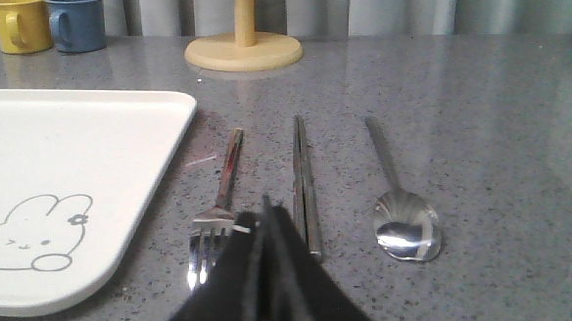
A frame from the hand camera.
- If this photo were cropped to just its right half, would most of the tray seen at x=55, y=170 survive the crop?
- No
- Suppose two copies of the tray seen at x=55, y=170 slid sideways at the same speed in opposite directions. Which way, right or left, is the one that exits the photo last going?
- Right
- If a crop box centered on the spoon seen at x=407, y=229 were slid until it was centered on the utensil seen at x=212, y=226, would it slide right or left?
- Left
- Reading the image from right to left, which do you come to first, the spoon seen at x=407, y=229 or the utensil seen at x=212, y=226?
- The spoon
